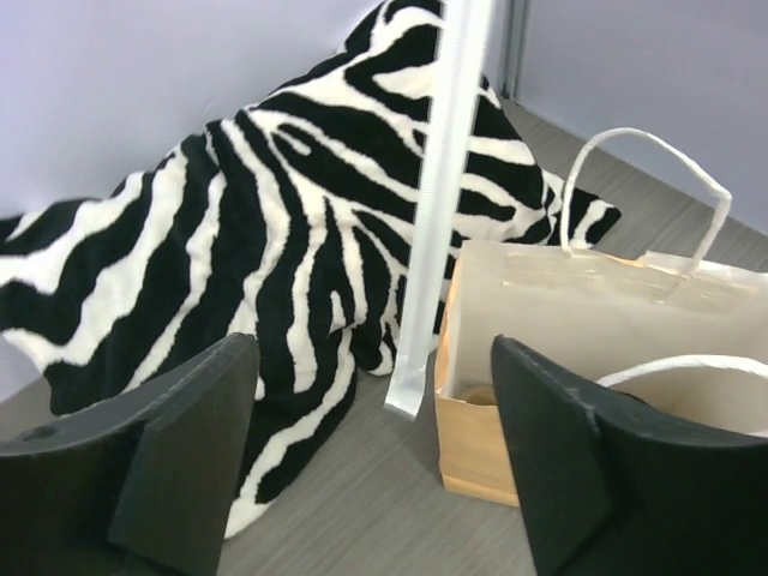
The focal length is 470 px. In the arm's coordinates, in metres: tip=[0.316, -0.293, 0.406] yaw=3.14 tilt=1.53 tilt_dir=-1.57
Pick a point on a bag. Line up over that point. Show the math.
Bag: pixel (604, 315)
Spot straight below the gripper: (429, 549)
Offset right in the image: about 0.150 m
Offset up in the image: about 0.123 m
Image right, in the arm's axes = (cos(yaw), sin(yaw)) = (cos(3.14), sin(3.14)) = (-1.000, 0.002)
Image up, in the arm's axes = (-sin(yaw), cos(yaw)) = (-0.002, -1.000)
Move = offset right * image right + offset up * image up = 0.150 * (-1.000, 0.002) + 0.123 * (-0.002, -1.000) = (-0.150, -0.123) m
Target = tip + move = (0.316, -0.293) + (-0.150, -0.123) = (0.166, -0.416) m
Length of the move = sqrt((-0.150)^2 + (-0.123)^2) = 0.194 m
Lined up to begin with (within 0.02 m)? 0.194 >= 0.02, so no
